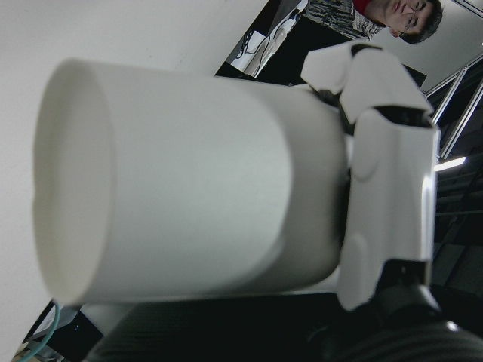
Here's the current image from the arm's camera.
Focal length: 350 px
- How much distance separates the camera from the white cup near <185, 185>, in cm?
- 8.4 cm.
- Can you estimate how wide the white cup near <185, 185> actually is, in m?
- 0.063 m.
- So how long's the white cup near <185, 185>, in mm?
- 92 mm.
